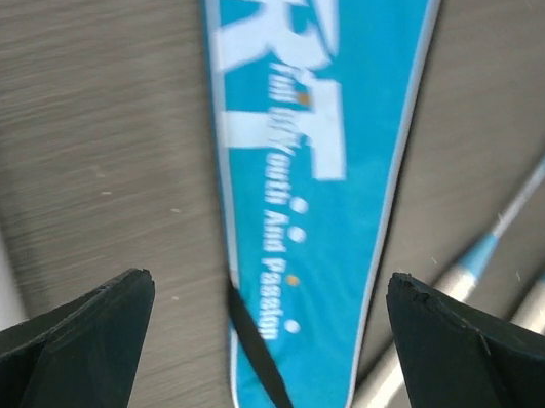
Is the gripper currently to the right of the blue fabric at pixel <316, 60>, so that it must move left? no
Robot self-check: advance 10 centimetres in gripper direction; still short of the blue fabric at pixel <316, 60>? yes
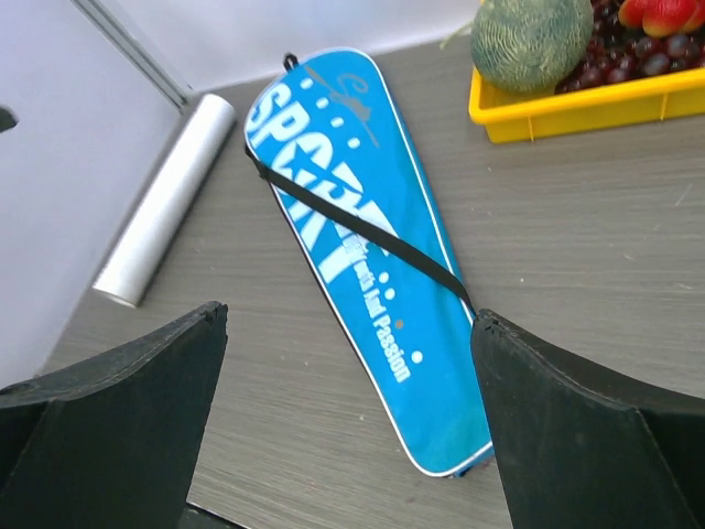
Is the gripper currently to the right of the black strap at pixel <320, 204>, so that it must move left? yes
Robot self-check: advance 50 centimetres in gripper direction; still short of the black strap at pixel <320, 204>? no
